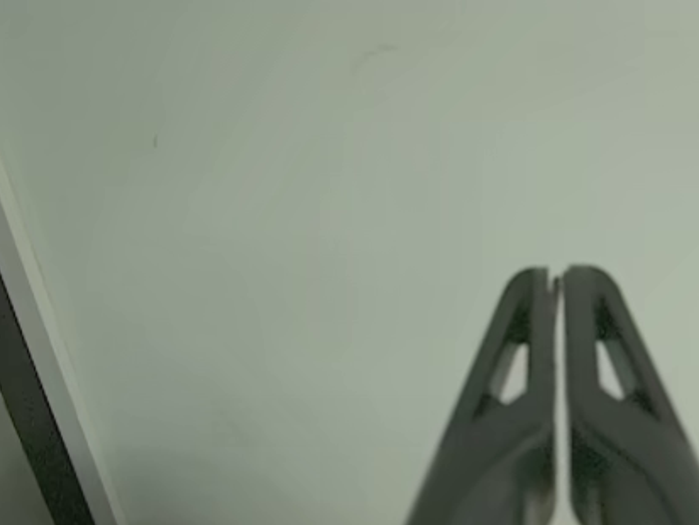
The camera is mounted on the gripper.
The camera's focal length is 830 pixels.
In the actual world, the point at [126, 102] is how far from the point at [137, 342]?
Around 23.0 centimeters, point to point.

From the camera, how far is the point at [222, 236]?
Its depth is about 71.1 centimeters.

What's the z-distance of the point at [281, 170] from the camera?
66.6 centimeters.

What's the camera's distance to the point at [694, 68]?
About 54.9 centimeters from the camera.

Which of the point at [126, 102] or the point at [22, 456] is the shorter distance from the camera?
That would be the point at [126, 102].

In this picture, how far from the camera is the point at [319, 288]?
Somewhere near 71.8 centimeters.

